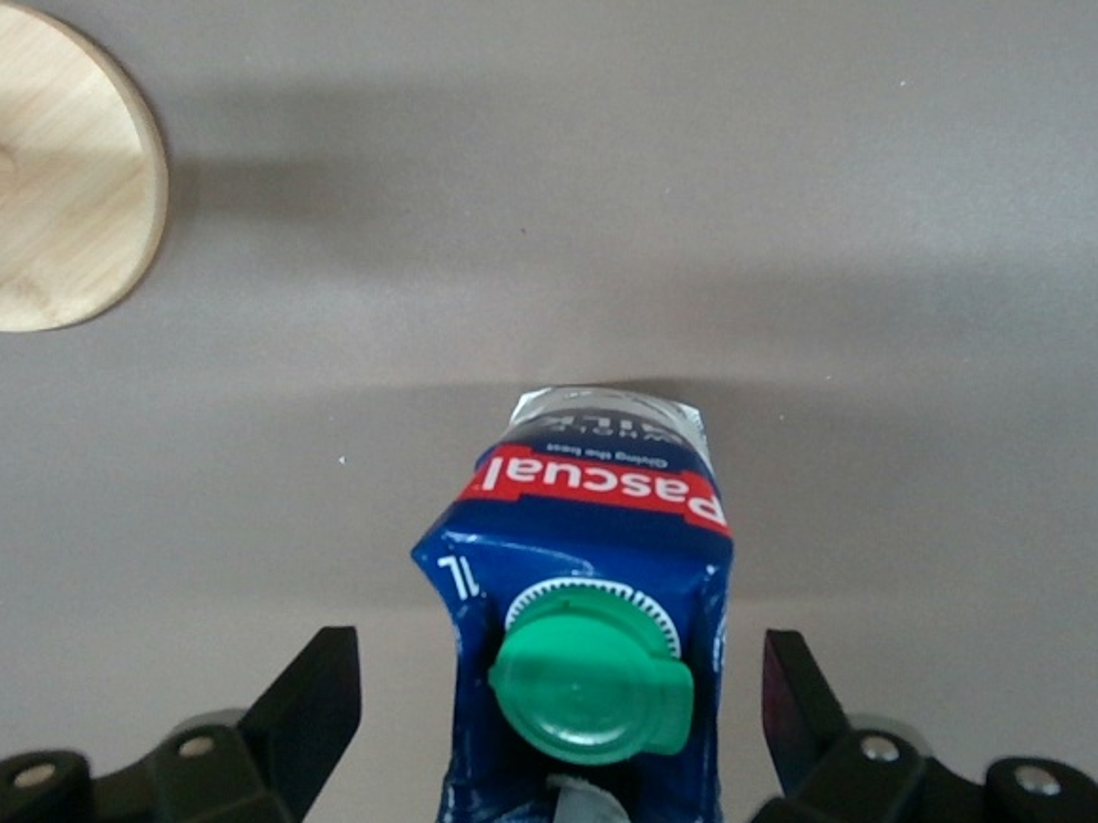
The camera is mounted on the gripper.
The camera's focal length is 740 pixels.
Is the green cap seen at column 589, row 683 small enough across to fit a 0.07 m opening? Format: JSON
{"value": true}
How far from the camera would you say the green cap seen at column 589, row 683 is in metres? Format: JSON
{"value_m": 0.124}
